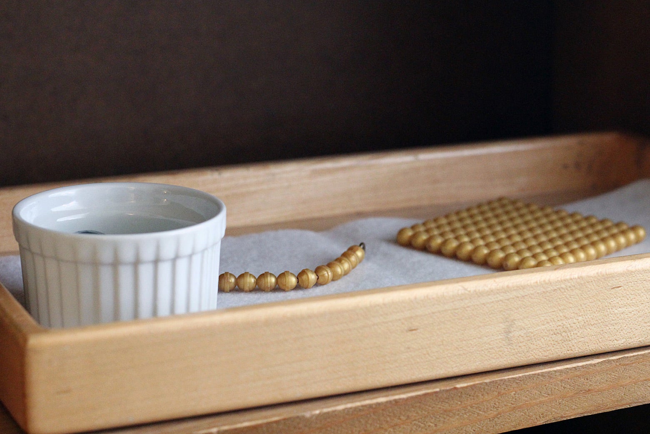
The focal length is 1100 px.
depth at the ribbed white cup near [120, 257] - 15.8 inches
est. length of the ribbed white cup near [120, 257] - 3.0 inches
